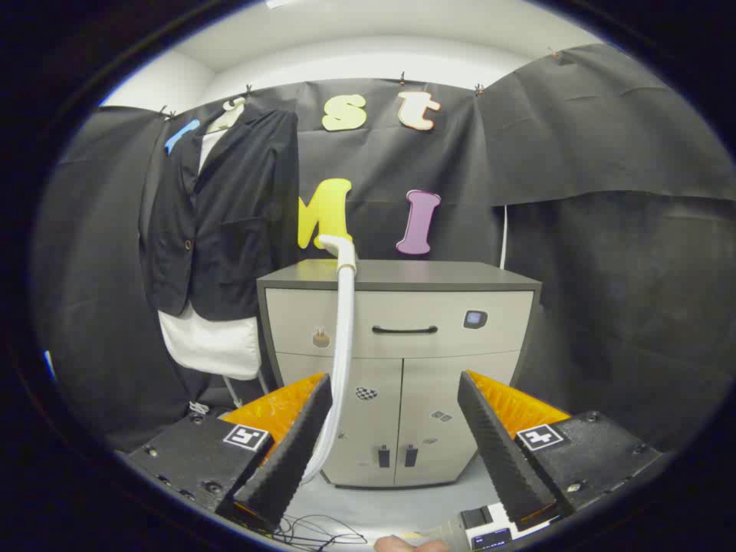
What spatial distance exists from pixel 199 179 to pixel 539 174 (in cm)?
98.0

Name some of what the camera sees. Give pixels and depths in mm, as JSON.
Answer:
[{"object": "cabinet", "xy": [400, 360], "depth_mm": 440}, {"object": "white shirt", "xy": [212, 345], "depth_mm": 485}]

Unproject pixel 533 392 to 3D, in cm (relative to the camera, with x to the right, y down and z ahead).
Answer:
(64.0, 52.9, 73.3)

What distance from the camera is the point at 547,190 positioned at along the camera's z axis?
0.597 metres

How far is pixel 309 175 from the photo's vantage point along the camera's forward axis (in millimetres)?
901

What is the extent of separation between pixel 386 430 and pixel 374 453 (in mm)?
154

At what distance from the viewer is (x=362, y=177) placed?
35.79 inches

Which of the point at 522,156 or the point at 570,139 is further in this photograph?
the point at 522,156

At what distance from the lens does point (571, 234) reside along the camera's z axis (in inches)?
22.65

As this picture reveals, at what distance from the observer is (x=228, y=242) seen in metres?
0.476

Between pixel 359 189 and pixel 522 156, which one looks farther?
pixel 359 189

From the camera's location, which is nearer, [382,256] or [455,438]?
[455,438]

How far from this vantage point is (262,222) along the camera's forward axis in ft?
1.628

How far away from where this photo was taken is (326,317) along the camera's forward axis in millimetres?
420

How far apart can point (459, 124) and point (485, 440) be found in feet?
4.050

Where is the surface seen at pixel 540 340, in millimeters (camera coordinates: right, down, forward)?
(624, 270, 730)

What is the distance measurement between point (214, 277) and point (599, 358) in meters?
1.043

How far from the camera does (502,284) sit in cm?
39.9
